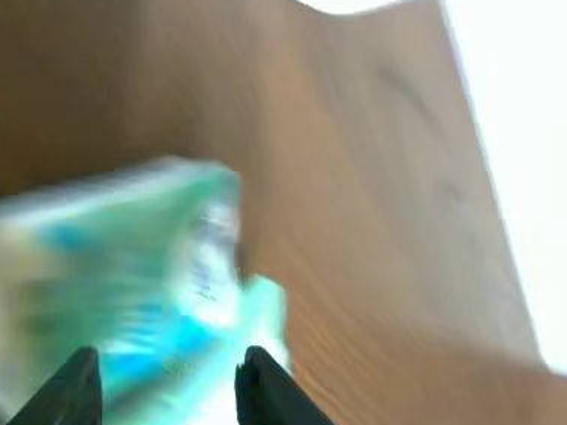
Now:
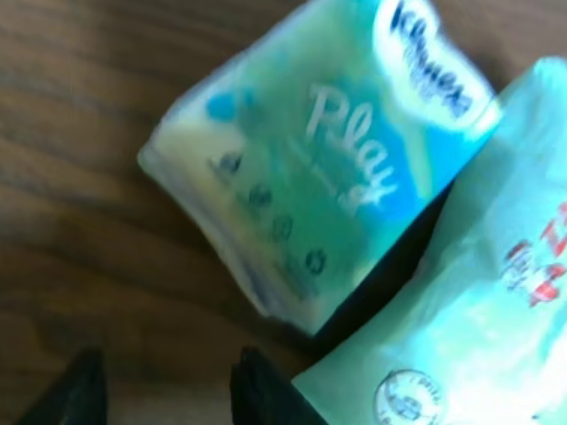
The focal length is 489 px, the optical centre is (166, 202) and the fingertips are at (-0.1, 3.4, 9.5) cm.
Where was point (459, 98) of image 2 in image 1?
[209, 291]
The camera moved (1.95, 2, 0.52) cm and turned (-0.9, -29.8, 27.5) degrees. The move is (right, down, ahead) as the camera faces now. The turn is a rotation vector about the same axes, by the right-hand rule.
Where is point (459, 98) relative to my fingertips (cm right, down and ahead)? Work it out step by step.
Same point in image 1: (209, 291)
Lens distortion: small
Without the rotation = (209, 291) rotated by (0.9, 29.8, -27.5) degrees = (542, 196)
Shift in y = 196 − 98 = 98 px
Pixels from centre = 196 − 202 = -6 px
Depth = (focal length × move down − pixels from centre × move ahead) ÷ shift = (489 × 2 − (-6) × 0.52) ÷ 98 = (978 − (-3.12)) ÷ 98 = 981.12 ÷ 98 = 10.0 cm
Right of the camera = (x − centre x) × depth ÷ focal length = (459 − 166) × 10.0 ÷ 489 = 6.0 cm
Down from the camera = (y − centre y) × depth ÷ focal length = (98 − 202) × 10.0 ÷ 489 = -2.1 cm
From the fingertips = (right, down, depth) − fingertips = (6.0, -2.1, 10.0) − (-0.1, 3.4, 9.5) = (6.1, -5.5, 0.5) cm
Between the fingers? no
